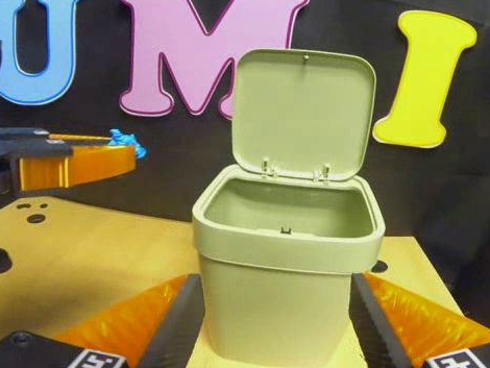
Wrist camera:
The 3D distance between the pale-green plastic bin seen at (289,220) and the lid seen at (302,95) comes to 9 inches.
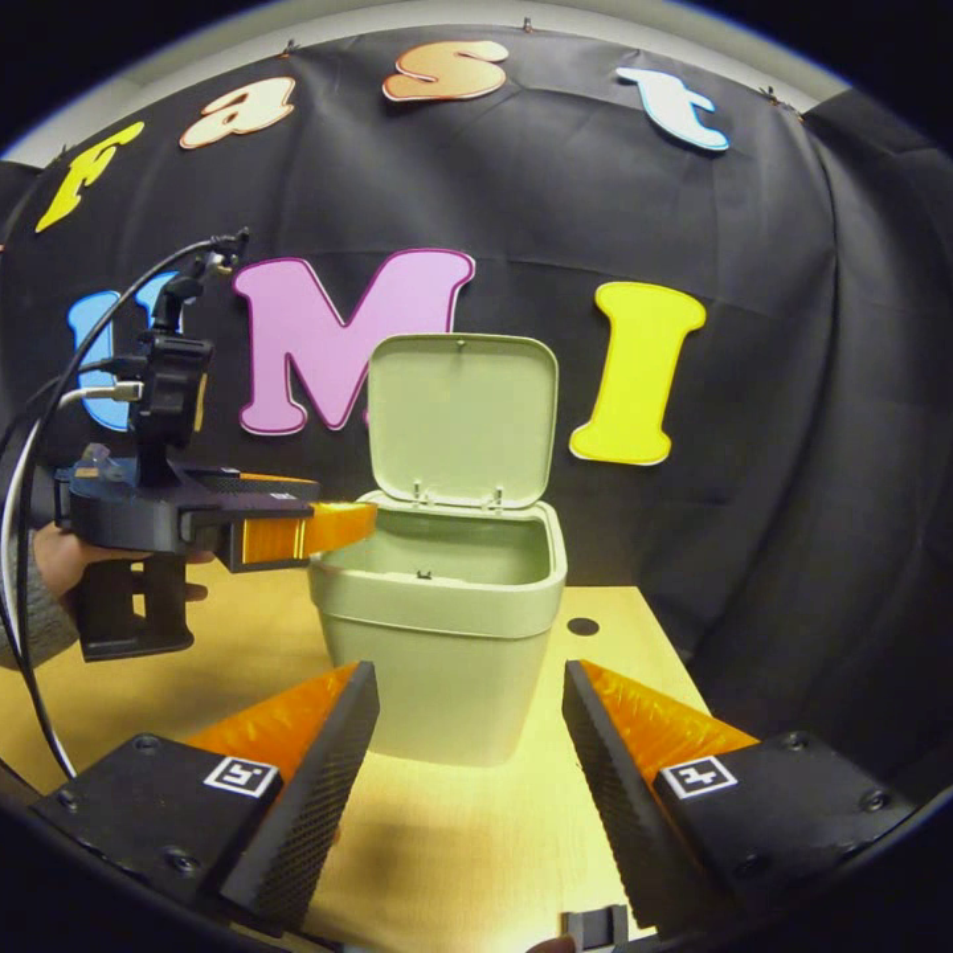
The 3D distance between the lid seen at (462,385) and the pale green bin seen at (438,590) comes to 9 inches.
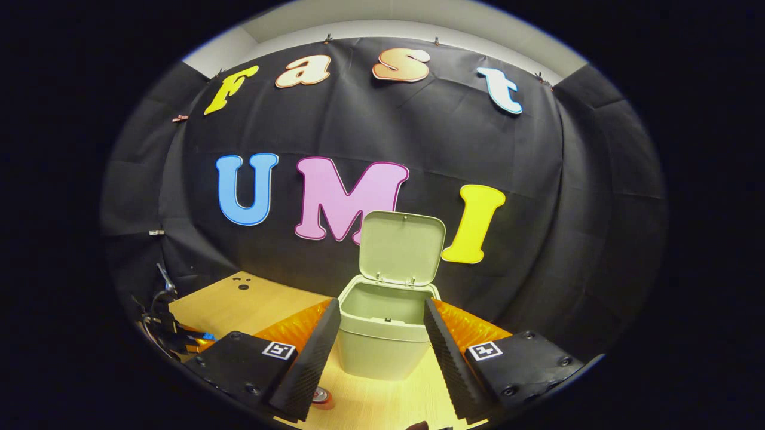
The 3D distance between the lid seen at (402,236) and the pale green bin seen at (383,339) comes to 10 inches.
